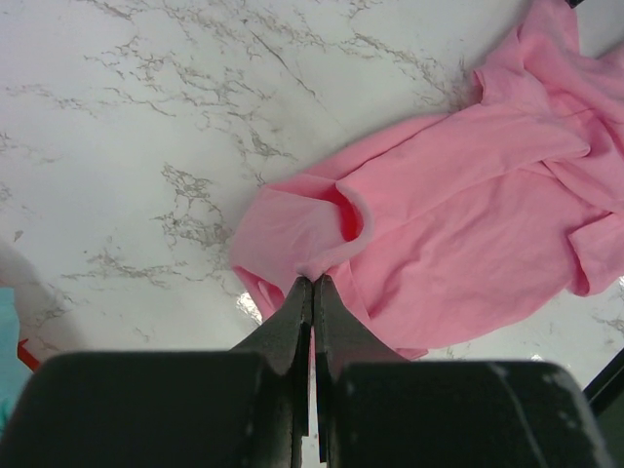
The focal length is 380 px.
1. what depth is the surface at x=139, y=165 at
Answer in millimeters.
About 363mm.
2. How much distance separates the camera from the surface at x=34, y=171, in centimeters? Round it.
About 35cm.
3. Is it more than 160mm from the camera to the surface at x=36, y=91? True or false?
True.
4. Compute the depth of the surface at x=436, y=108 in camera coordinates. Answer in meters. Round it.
About 0.39m.
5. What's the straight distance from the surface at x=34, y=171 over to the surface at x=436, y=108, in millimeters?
About 394mm.
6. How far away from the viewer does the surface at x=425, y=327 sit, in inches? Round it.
About 15in.
